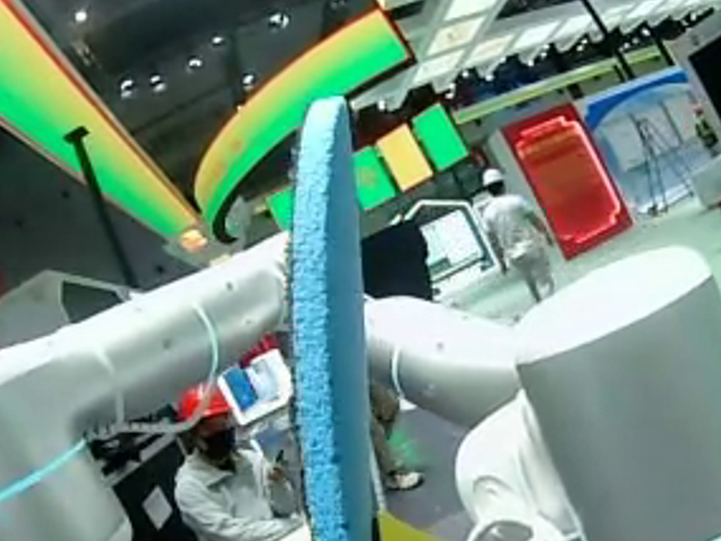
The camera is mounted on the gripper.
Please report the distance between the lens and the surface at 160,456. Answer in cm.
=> 238.6cm
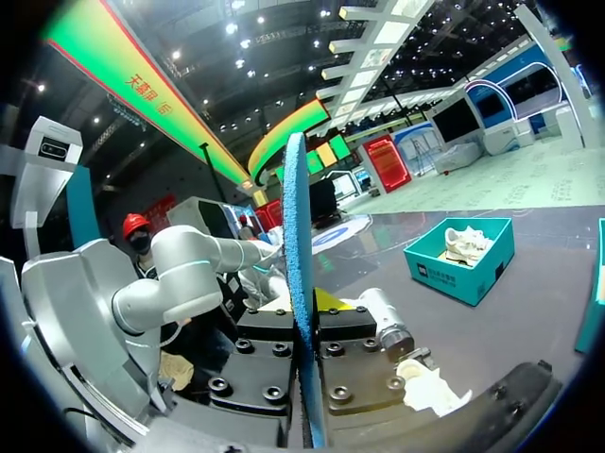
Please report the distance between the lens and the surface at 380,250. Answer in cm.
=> 333.4cm
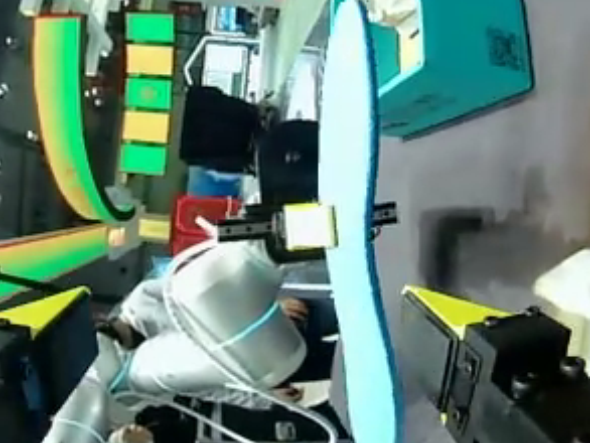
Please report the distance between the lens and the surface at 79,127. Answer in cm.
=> 673.0cm
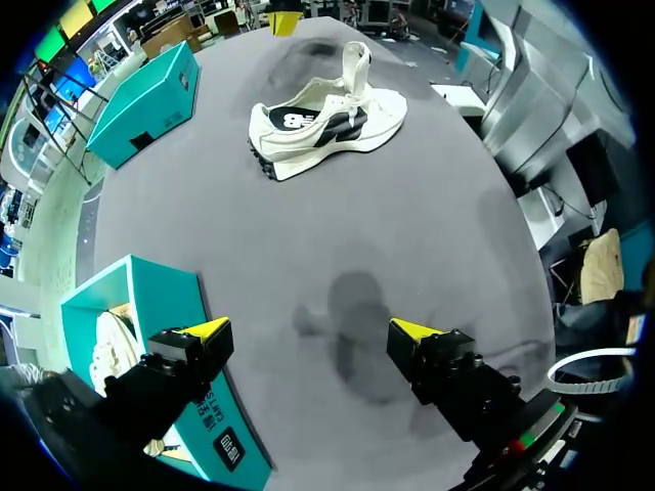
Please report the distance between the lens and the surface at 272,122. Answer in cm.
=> 26.0cm
